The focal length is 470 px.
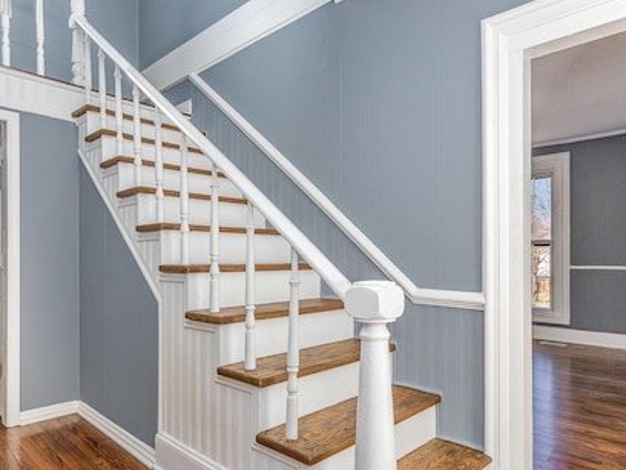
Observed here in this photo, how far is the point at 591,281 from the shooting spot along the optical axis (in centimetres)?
529

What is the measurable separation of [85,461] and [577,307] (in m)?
5.17

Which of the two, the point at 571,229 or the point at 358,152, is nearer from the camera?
the point at 358,152

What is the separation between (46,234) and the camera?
2.97 meters

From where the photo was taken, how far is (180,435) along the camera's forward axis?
2.03 m

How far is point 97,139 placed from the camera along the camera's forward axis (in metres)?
2.84

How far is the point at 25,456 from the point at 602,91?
471 centimetres

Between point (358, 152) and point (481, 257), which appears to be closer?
point (481, 257)

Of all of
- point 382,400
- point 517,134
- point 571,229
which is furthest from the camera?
point 571,229

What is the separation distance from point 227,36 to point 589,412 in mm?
3457

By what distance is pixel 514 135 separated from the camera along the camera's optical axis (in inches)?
74.6

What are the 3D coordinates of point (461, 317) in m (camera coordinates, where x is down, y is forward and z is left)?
(0.36, 2.04, -0.64)

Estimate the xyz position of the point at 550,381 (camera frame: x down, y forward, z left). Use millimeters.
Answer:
(1170, 3724, -1884)

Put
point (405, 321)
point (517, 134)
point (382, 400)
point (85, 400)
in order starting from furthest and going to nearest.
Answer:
point (85, 400) → point (405, 321) → point (517, 134) → point (382, 400)

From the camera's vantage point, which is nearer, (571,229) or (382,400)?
(382,400)

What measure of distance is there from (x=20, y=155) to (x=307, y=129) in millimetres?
1767

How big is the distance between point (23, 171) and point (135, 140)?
3.00 ft

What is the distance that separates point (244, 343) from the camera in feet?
6.09

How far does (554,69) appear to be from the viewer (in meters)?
3.45

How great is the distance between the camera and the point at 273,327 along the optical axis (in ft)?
6.69

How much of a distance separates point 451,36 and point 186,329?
1.72 meters

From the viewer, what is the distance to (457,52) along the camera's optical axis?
2.09 meters

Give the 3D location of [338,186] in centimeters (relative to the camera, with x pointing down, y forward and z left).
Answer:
(-26, 257, -14)
